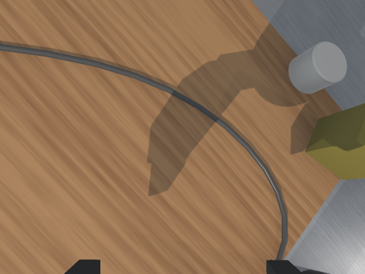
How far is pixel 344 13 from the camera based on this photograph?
0.999 ft

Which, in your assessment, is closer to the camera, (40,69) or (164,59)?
(40,69)

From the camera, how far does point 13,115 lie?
0.188 meters

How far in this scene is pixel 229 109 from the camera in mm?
240

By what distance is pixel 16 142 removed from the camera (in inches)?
7.31

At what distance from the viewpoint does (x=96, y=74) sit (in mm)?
210

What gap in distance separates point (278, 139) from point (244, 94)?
0.042m

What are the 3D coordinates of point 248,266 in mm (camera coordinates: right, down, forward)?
(44, 87, 221)

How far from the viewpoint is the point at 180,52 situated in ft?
0.771

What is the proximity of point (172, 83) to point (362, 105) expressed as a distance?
131 millimetres

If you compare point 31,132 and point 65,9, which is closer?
point 31,132

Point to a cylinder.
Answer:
(318, 68)

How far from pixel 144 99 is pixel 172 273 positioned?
112 mm

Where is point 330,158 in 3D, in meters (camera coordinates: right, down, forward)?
(0.109, 0.016, 0.244)

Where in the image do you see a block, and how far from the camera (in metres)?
[359, 143], 0.212 metres

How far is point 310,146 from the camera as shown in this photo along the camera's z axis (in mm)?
253

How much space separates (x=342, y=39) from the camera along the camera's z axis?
29.7cm

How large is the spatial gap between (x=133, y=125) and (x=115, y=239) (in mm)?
71
